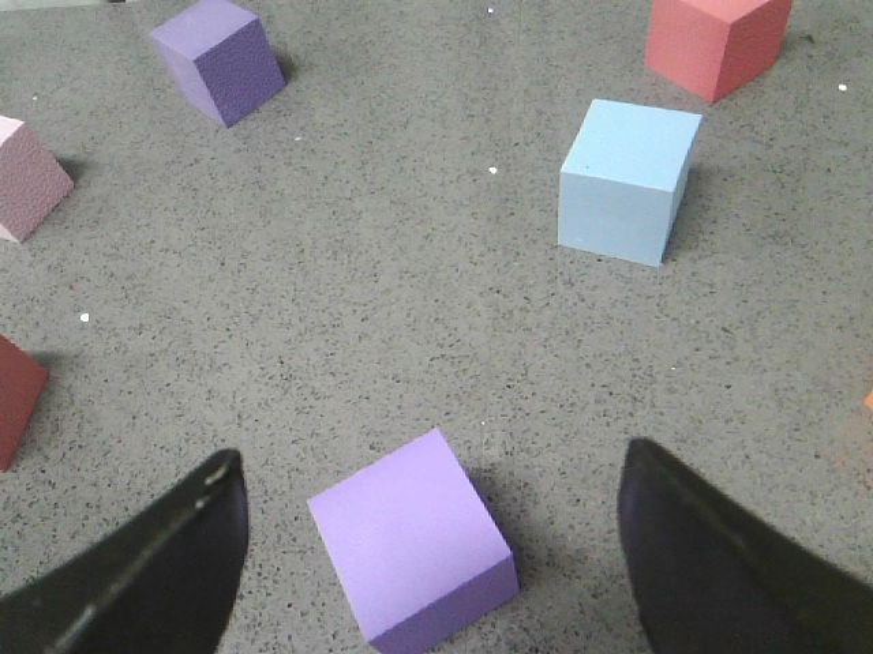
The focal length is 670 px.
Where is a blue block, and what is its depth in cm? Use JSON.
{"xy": [625, 166], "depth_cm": 35.0}
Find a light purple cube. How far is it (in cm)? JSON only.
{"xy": [419, 552], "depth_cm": 25.4}
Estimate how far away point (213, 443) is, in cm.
36.1
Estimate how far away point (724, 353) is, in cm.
34.8
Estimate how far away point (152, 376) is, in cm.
39.1
